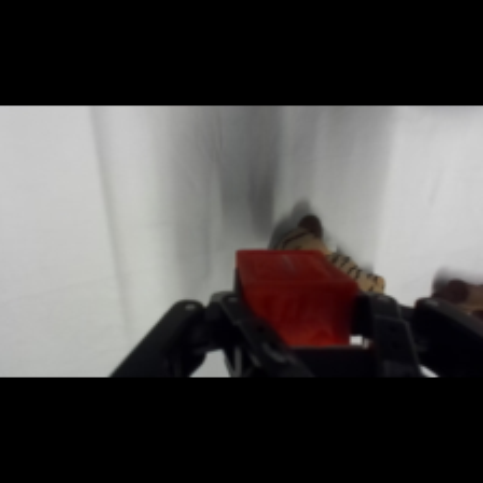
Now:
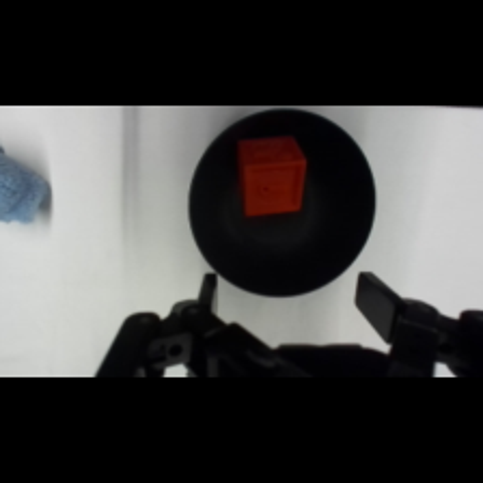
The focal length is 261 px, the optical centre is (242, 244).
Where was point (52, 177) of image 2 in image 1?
out of view
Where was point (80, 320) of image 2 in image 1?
[235, 168]
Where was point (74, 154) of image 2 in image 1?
out of view
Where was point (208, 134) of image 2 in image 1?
out of view
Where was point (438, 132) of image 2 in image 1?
out of view
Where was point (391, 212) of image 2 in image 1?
out of view
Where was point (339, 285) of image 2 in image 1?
out of view
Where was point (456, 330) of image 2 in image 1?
on the gripper
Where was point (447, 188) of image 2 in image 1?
out of view
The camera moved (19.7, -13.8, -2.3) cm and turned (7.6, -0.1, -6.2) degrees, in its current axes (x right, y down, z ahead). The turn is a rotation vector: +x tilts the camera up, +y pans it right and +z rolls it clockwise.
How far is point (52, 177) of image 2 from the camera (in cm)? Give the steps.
Match in image 1: out of view, so can't triangulate
Depth by eye ≈ 28.9 cm
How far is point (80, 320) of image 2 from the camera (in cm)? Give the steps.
Match in image 1: (235, 168)
Lens distortion: small
Corrected for the turn = (235, 168) rotated by (-7.6, 0.1, 6.2) degrees = (242, 204)
Disparity in x = 242 - 80 = 162 px
Pixels from centre = 242 - 242 = 0 px
Depth = (focal length · move right - pixels from centre · move ahead) / disparity = (261 · 19.7 - 0 · (-2.3)) / 162 = (5141.7 - 0) / 162 = 5141.7 / 162 = 31.7 cm
